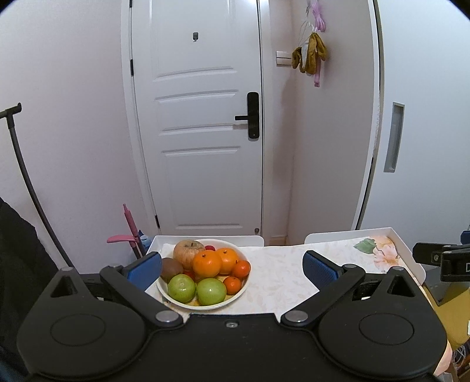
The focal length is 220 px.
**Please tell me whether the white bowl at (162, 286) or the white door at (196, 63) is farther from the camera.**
The white door.

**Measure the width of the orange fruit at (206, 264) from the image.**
About 5.6 cm.

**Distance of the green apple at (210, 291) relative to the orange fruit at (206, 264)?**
About 5.3 cm.

